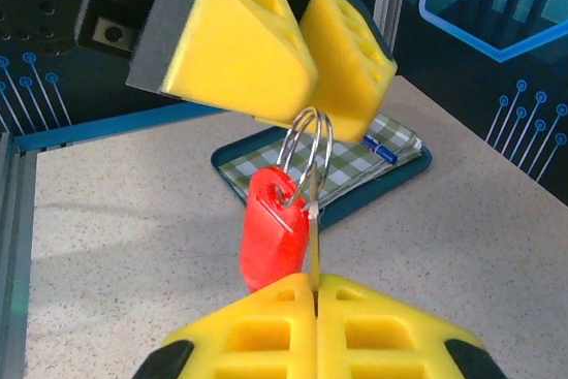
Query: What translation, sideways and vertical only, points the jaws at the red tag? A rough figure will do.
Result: Left 1 centimetre, up 0 centimetres.
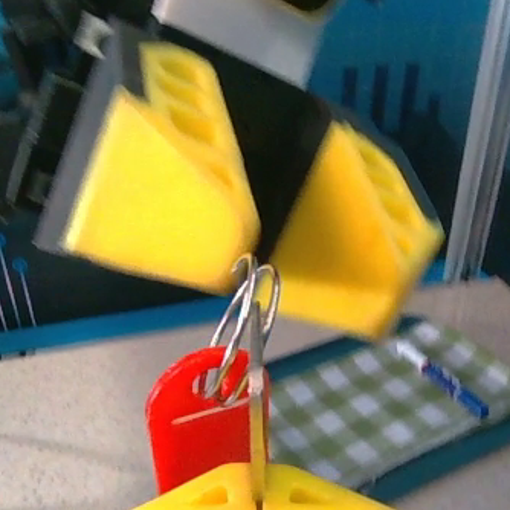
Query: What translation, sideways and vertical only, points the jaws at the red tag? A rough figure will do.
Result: Left 1 centimetre, up 0 centimetres.
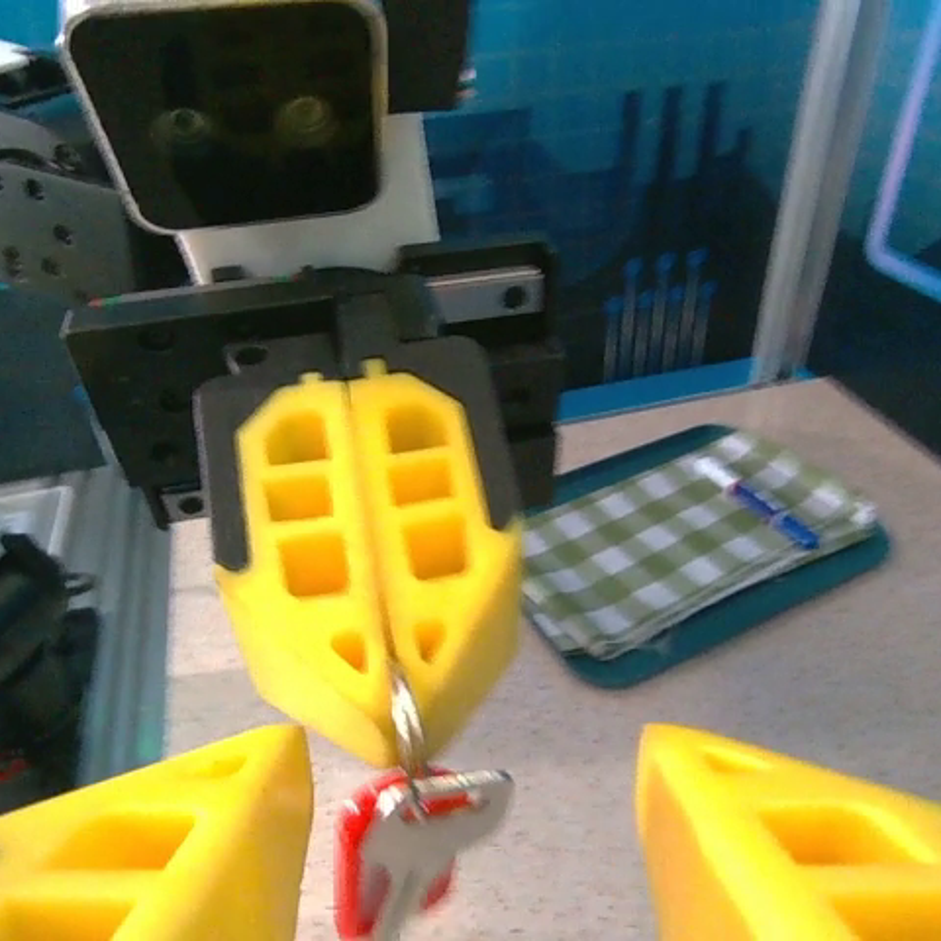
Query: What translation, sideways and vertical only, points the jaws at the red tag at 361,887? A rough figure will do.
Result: Left 2 centimetres, down 4 centimetres.
